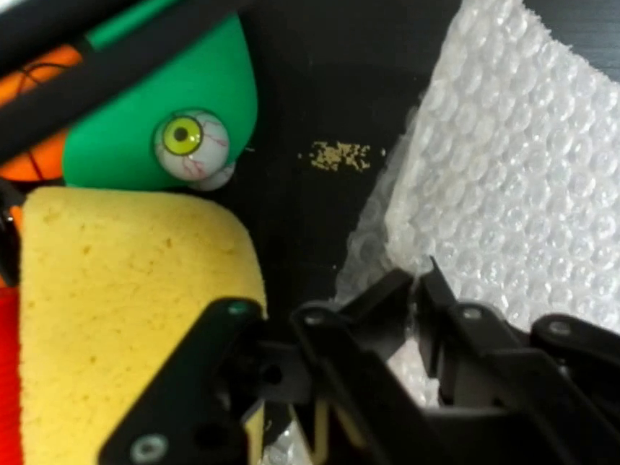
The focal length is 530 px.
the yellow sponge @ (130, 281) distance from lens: 18.1 centimeters.
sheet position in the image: (578, 188)
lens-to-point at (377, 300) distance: 13.8 centimeters.
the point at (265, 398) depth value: 9.9 centimeters.
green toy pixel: (166, 102)
